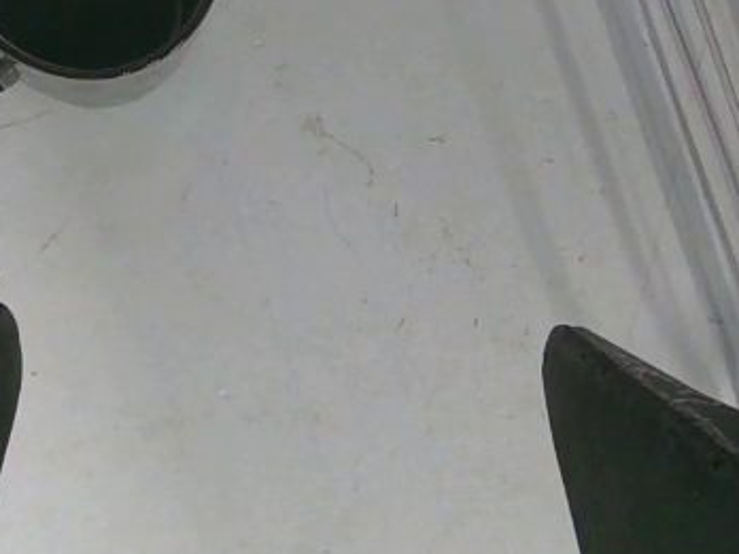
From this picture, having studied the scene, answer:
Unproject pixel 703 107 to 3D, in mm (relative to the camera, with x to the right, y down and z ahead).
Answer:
(160, -82, 451)

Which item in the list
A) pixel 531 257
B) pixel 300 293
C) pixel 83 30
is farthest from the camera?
pixel 531 257

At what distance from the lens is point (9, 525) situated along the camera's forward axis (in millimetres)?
367

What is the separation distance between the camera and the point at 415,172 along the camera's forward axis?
0.41m

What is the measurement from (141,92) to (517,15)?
178mm

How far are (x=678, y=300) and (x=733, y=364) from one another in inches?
1.69

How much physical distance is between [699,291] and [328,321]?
0.603ft

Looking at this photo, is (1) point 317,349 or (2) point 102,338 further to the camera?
(1) point 317,349

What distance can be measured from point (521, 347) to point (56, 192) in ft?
0.71

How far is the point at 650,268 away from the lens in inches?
17.55

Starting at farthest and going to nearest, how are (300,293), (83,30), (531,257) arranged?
(531,257), (300,293), (83,30)

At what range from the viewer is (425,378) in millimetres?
415

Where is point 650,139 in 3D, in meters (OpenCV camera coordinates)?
(0.132, -0.066, 0.444)

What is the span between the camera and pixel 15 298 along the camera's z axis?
365 mm

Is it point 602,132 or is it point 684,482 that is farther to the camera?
point 602,132

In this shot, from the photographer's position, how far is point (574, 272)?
435mm

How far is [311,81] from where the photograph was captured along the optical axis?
0.40 meters

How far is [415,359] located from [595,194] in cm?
11.6

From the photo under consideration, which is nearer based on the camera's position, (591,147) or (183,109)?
(183,109)

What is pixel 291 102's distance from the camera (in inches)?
15.55

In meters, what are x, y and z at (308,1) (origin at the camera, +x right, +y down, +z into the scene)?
(-0.027, -0.122, 0.396)

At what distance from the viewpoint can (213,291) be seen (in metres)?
0.39

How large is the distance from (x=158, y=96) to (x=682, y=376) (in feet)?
0.91
